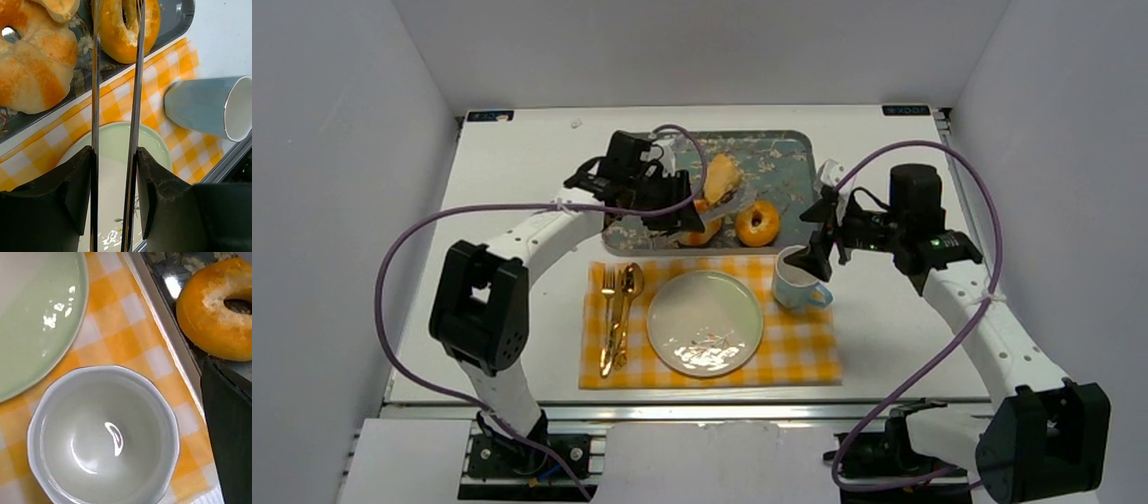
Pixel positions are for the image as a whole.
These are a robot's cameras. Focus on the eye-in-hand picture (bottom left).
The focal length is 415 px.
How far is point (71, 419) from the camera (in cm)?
28.9
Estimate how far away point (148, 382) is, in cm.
23.3
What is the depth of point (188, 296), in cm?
33.4
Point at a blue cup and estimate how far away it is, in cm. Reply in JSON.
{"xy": [103, 444], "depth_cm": 31.3}
